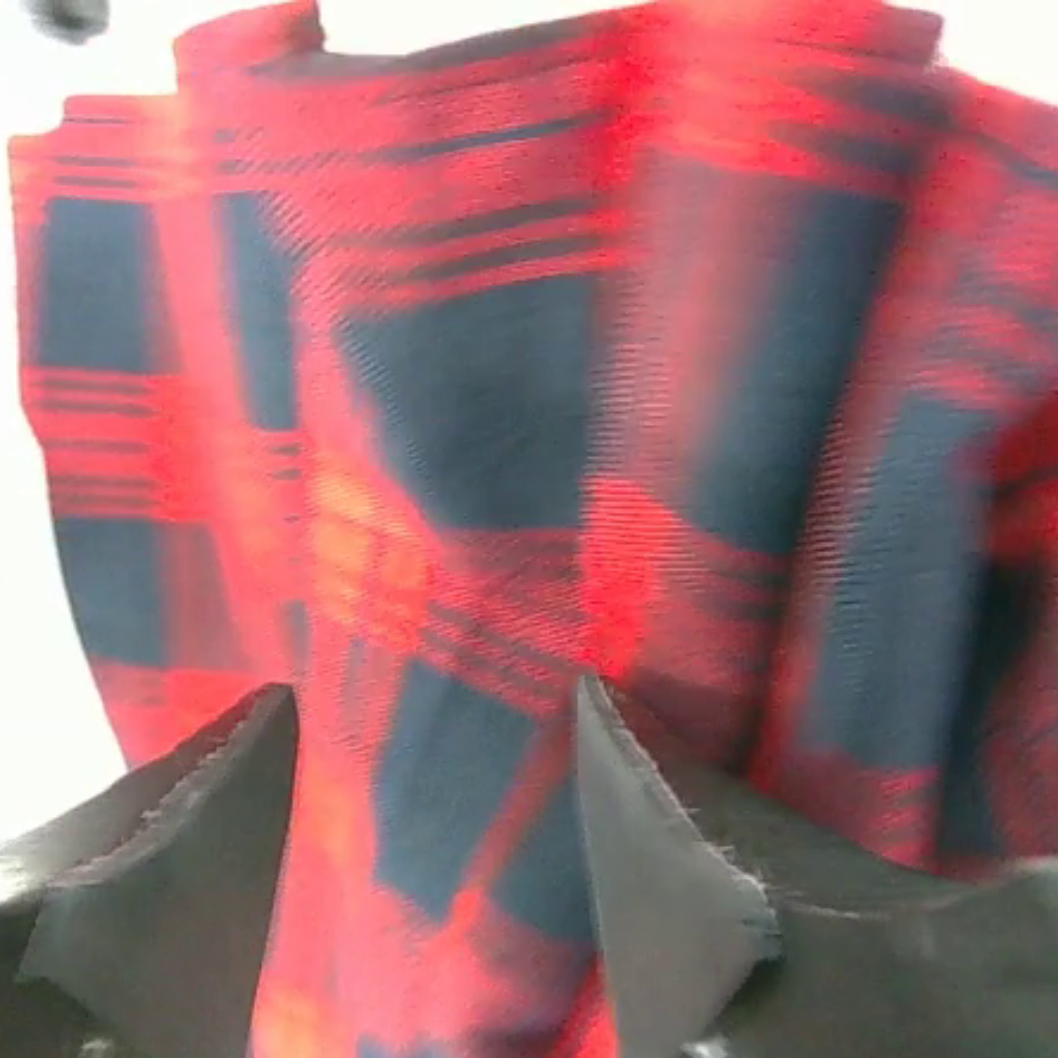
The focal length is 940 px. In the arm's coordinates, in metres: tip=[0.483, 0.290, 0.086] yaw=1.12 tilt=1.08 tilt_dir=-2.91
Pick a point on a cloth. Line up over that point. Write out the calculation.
Cloth: at (704, 355)
Going straight down, the gripper lands at: (524, 679)
Offset right in the image: about 0.033 m
Offset up in the image: about 0.051 m
Image right, in the arm's axes = (cos(yaw), sin(yaw)) = (cos(1.12), sin(1.12)) = (0.436, 0.900)
Image up, in the arm's axes = (-sin(yaw), cos(yaw)) = (-0.900, 0.436)
Move = offset right * image right + offset up * image up = 0.033 * (0.436, 0.900) + 0.051 * (-0.900, 0.436) = (-0.032, 0.052) m
New position = tip + move = (0.483, 0.290) + (-0.032, 0.052) = (0.451, 0.342) m
Length of the move = sqrt((-0.032)^2 + 0.052^2) = 0.061 m
Lined up already (within 0.02 m)? 0.061 >= 0.02, so no
